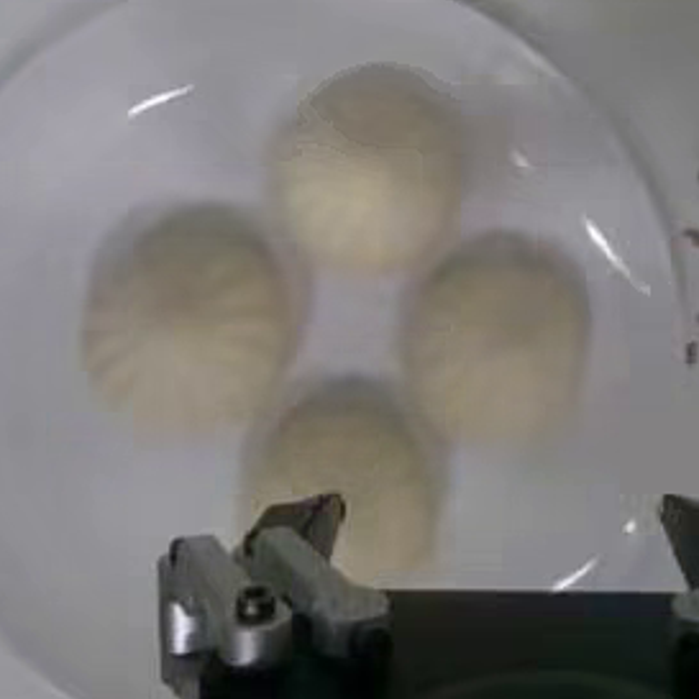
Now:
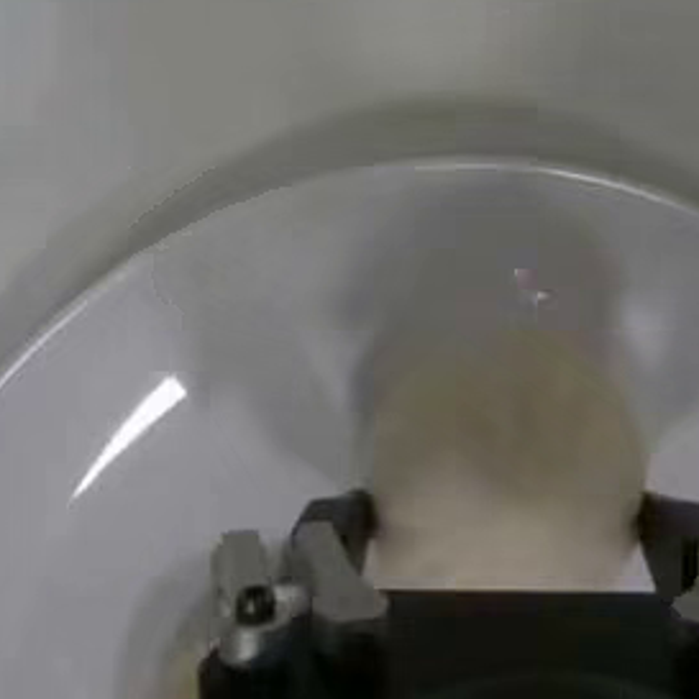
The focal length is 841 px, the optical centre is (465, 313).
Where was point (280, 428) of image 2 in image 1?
[208, 133]
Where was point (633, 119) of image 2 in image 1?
out of view
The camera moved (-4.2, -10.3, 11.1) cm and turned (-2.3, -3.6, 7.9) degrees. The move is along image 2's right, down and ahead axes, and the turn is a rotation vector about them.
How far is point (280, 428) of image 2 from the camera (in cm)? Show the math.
In image 1: (208, 133)
Lens distortion: small
Without the rotation = (208, 133) rotated by (2.3, 3.6, -7.9) degrees = (238, 134)
Parallax in y = 134 - 428 = -294 px
Pixels from centre = 134 - 313 = -179 px
Depth = (focal length * move down - pixels from centre * move ahead) / parallax = (841 * (-10.3) - (-179) * 11.1) / (-294) = (-8662.3 - (-1986.9)) / (-294) = -6675.4 / (-294) = 22.7 cm
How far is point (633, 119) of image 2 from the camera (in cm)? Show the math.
In image 1: out of view, so can't triangulate
Depth ~ 25.0 cm
